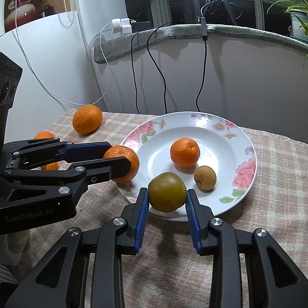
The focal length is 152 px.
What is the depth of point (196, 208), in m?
0.091
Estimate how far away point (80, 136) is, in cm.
30.2
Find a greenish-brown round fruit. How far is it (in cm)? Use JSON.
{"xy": [167, 191], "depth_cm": 11.0}
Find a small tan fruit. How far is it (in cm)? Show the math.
Location: (205, 177)
Edges: (201, 165), (210, 191)
Size in pixels = √((210 − 201)² + (191 − 165)²) = 28 px
Physical size ≈ 3.0 cm
Distance = focal length × physical size ÷ size in pixels = 152 × 3.0 ÷ 28 = 16.3 cm
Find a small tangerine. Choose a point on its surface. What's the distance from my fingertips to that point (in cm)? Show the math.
Where the fingertips would meet: pixel (166, 196), depth ≈ 12.9 cm
Small tangerine: pixel (185, 152), depth ≈ 17.4 cm
Ahead = object depth − fingertip depth = 17.4 − 12.9 = 4.5 cm
Right of the fingertips ≈ 2.1 cm
Down from the fingertips ≈ -3.9 cm
Total distance = √(ahead² + right² + down²) = √(4.5² + 2.1² + (-3.9)²) = 6.3 cm
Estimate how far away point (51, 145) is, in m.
0.120
